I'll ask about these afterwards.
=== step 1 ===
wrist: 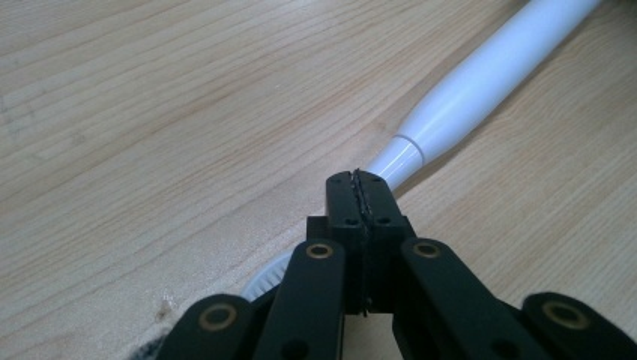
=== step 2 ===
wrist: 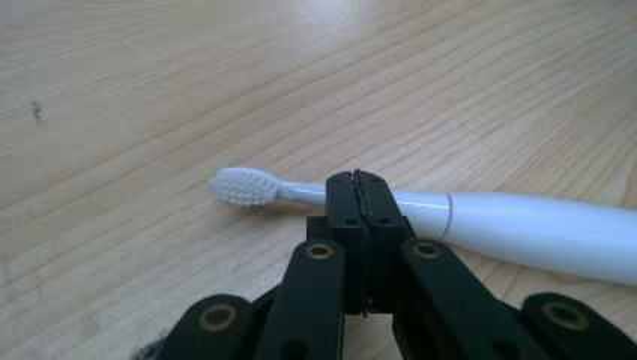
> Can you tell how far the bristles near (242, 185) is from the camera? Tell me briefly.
That's 11.1 centimeters.
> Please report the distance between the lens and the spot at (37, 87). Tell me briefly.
The spot at (37, 87) sits about 15.1 centimeters away.
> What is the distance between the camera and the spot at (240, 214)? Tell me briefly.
Depth: 12.5 centimeters.
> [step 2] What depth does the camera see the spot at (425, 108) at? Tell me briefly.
About 14.9 centimeters from the camera.
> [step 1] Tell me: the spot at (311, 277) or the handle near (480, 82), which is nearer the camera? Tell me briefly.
I'd say the spot at (311, 277).
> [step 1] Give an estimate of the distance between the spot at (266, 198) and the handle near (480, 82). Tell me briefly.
Straight line: 10.0 centimeters.
